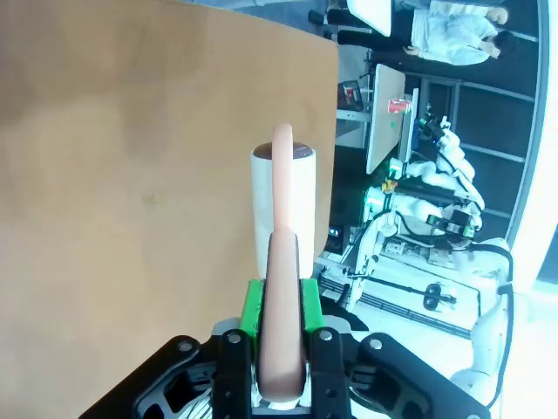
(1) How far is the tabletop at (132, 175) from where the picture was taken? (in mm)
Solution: 292
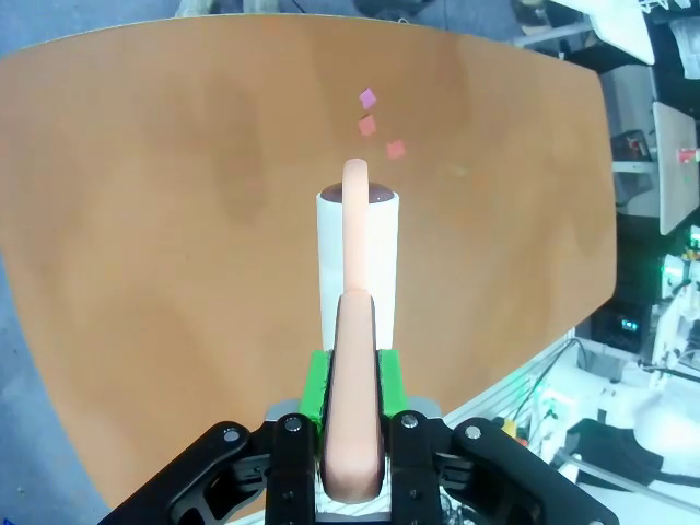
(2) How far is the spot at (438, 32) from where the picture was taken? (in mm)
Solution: 495
